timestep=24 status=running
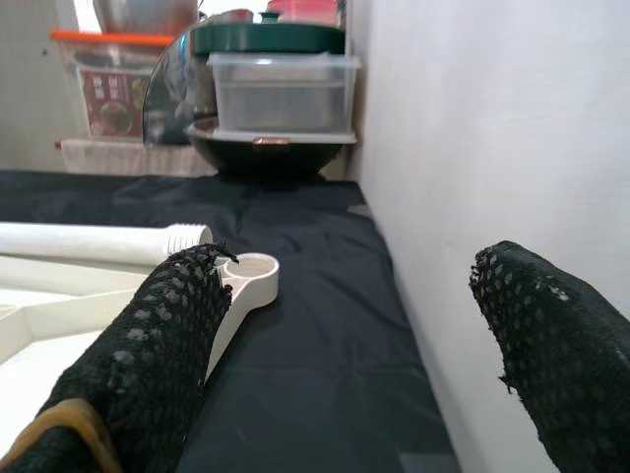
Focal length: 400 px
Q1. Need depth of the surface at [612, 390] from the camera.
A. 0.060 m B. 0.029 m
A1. A

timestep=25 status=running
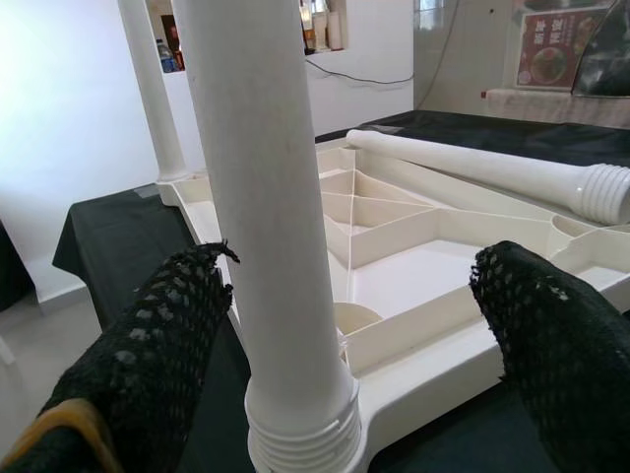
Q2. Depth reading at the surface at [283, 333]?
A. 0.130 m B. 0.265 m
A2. A

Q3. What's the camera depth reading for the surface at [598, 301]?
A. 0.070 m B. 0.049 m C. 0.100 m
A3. A

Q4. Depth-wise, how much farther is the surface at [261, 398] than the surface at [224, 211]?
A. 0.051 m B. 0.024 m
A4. B

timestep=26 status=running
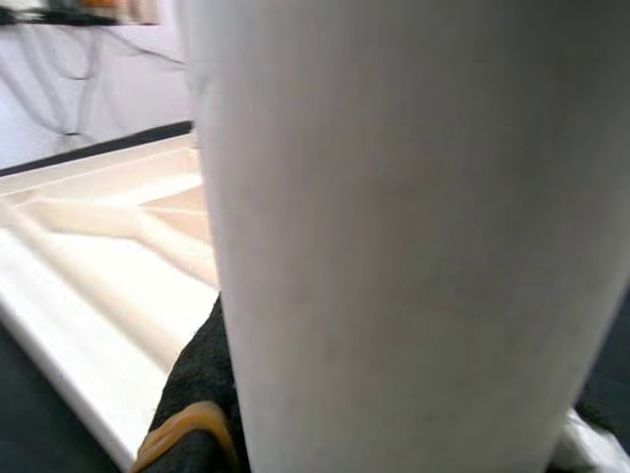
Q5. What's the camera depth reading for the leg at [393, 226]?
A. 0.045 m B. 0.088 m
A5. A

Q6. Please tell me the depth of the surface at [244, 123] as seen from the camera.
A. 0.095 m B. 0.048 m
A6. B

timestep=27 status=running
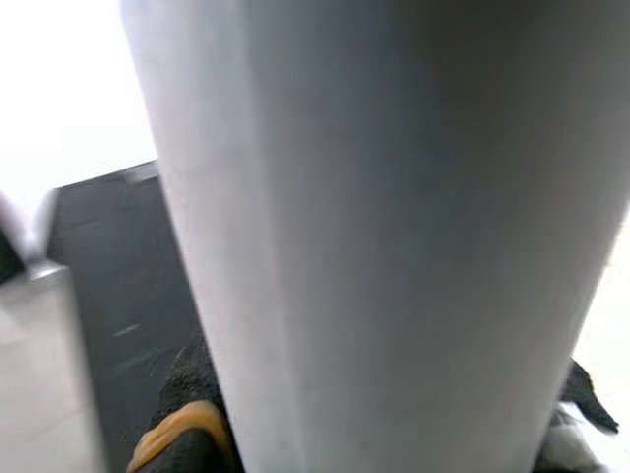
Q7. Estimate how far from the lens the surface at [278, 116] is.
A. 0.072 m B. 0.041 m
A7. B

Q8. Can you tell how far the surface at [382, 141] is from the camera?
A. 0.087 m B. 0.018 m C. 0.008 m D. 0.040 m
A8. D

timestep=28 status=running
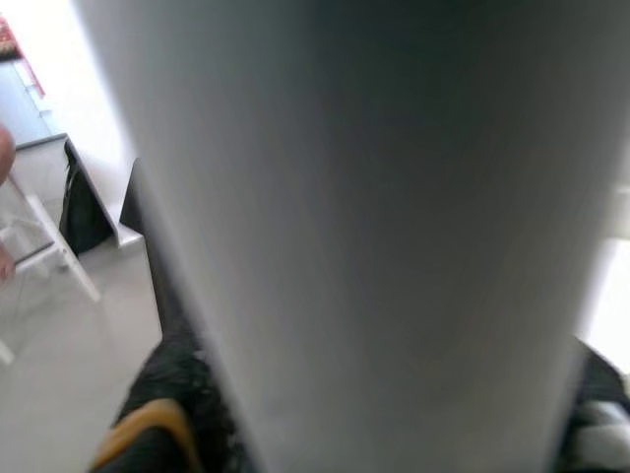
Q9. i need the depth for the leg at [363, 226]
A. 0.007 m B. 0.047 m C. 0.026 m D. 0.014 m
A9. B

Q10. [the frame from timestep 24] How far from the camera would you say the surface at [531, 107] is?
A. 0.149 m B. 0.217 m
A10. B

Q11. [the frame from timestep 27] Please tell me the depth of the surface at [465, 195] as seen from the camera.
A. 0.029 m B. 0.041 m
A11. B

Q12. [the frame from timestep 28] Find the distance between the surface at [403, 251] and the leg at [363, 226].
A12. 0.006 m

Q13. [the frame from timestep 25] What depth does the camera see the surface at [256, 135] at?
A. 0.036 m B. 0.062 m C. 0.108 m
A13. C

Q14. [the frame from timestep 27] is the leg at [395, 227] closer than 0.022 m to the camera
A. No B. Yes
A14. A

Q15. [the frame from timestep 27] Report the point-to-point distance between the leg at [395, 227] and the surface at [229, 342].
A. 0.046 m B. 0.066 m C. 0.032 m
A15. C

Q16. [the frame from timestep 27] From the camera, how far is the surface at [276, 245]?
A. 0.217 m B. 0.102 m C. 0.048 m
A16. C

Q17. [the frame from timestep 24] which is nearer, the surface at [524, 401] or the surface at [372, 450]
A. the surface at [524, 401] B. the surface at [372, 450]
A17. A

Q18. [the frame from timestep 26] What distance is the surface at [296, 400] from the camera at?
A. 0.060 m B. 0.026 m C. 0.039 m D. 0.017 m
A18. A

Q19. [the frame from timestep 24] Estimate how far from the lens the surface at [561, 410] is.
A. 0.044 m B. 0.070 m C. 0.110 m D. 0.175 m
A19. B

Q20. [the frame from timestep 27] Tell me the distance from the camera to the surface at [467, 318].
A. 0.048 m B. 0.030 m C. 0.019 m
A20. A

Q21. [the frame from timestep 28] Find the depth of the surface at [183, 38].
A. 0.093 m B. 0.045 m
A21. B

